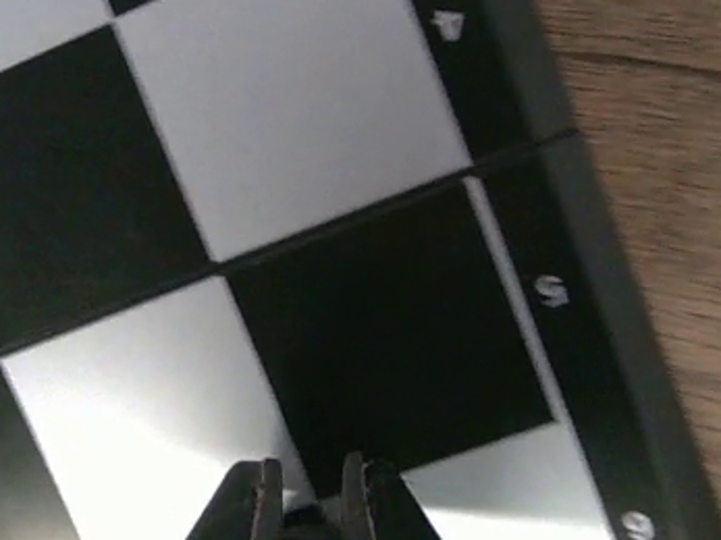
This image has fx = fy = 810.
From where the picture was taken, the surface at 611,223 is about 3.8in away.
distance from the surface at 360,318 to the surface at 188,497 is roughly 1.3in
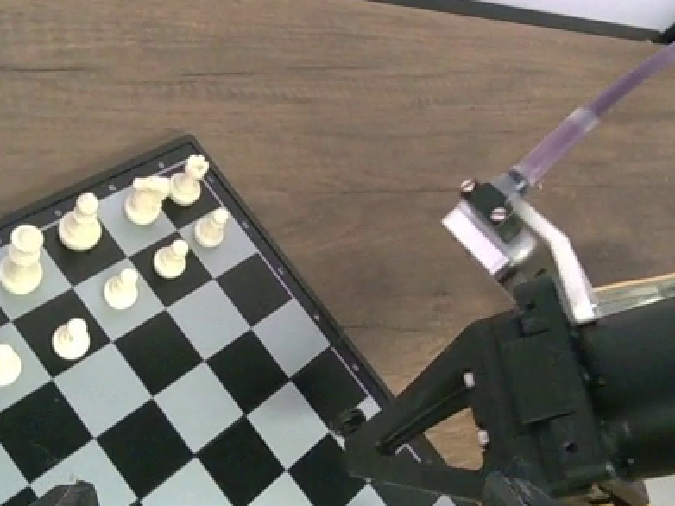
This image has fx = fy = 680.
From where the picture was taken, the surface at 173,360 is about 12.4in away.
distance from the surface at 335,316 to the surface at 582,192 is roughly 10.6in
